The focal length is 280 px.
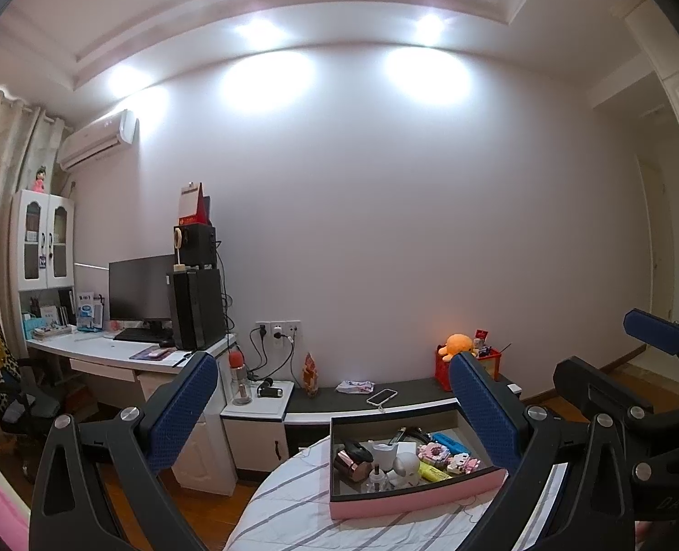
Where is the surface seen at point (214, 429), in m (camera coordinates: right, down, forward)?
(-0.541, 0.681, 1.013)

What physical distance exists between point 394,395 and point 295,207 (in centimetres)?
110.4

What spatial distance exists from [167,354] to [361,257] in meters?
1.066

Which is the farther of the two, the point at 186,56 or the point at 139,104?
the point at 139,104

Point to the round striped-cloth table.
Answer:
(292, 523)

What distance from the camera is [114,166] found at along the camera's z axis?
1431mm

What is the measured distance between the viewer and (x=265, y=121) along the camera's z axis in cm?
143.4

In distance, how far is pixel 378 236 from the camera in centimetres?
146.3

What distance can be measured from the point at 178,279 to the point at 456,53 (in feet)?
7.526

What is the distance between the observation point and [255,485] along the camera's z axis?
1.095 meters

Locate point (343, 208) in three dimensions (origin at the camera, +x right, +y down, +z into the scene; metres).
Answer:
(0.024, -0.354, 1.456)

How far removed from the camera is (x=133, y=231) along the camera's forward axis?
1448mm

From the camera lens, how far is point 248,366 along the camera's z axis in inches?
57.76

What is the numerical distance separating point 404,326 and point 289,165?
1.077 metres

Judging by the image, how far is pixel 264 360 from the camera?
146.6 cm

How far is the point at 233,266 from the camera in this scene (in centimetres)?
145.9
